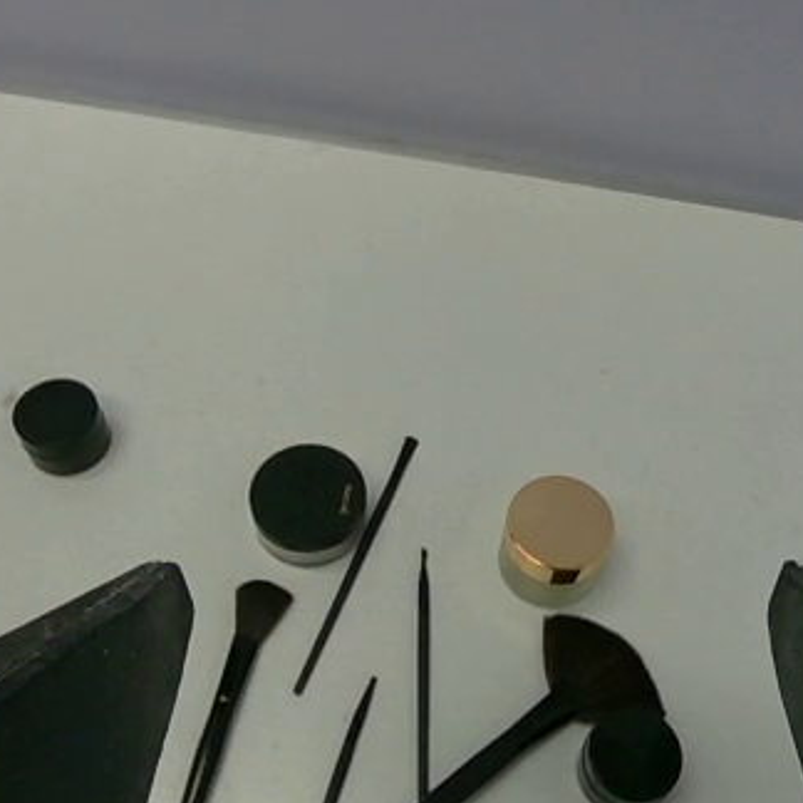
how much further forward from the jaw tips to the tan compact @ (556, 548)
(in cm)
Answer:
Estimated 20.2cm.
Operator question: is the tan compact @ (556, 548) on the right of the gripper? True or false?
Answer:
true
